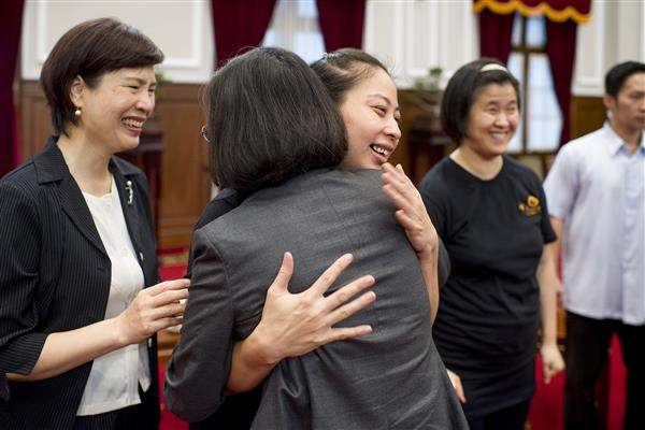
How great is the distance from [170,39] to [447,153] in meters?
3.53

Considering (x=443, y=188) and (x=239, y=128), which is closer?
(x=239, y=128)

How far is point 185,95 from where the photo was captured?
23.1 ft

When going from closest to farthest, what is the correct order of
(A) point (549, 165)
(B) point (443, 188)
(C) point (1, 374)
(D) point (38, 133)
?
(C) point (1, 374) → (B) point (443, 188) → (D) point (38, 133) → (A) point (549, 165)

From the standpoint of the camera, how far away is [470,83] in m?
2.28

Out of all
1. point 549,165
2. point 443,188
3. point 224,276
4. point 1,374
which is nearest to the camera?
point 224,276

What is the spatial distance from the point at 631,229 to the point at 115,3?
17.5 feet

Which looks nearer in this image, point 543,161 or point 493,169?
point 493,169

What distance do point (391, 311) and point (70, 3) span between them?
6.08 meters

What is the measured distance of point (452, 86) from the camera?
7.69 ft

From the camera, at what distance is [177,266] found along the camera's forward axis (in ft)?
20.7

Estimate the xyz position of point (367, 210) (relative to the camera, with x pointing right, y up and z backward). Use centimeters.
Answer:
(8, 1, -122)

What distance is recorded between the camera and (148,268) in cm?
179

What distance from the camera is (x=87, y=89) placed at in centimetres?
170

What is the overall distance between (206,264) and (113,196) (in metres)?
0.74

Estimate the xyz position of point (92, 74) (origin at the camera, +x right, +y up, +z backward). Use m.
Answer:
(-0.54, 0.33, -1.68)

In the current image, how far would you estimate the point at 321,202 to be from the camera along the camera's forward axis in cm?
119

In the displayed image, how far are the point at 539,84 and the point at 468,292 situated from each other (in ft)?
27.7

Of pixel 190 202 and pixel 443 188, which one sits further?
pixel 190 202

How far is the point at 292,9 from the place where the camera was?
773 cm

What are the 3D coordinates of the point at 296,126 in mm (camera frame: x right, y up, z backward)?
(-44, 149, -1199)

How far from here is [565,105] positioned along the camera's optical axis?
9.88 metres

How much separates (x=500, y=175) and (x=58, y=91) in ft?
4.40
